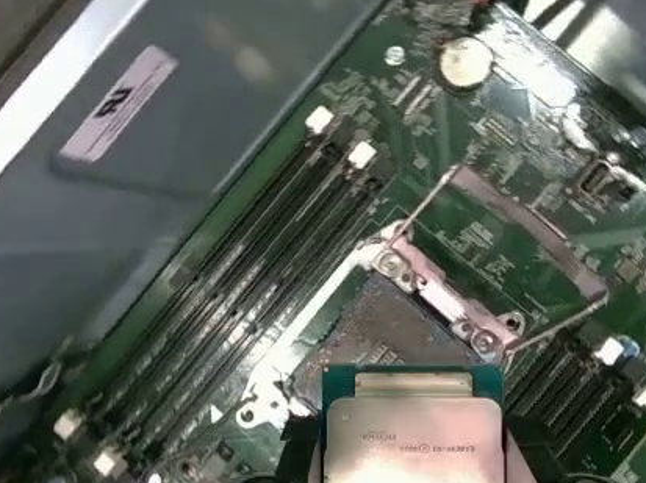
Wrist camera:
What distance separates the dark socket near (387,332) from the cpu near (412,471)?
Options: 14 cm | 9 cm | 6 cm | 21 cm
9 cm
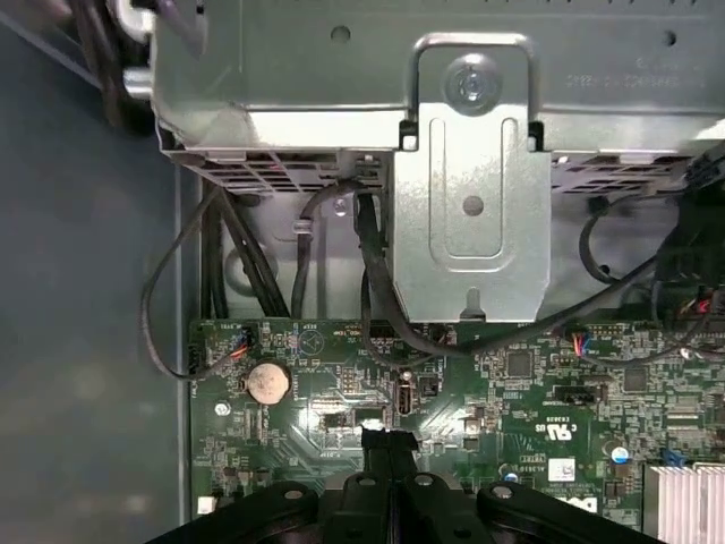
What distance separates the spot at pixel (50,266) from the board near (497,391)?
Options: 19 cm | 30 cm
19 cm
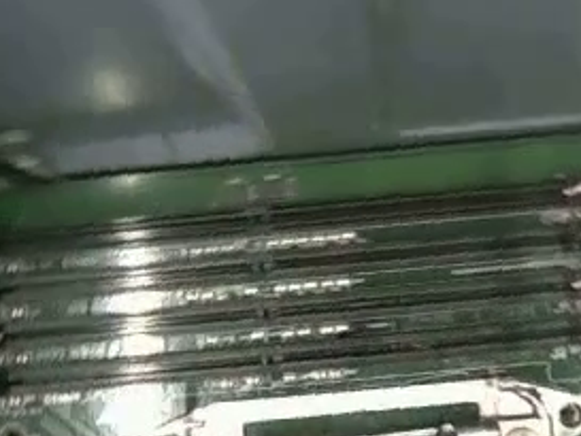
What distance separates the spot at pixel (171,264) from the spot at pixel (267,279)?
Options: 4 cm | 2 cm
2 cm
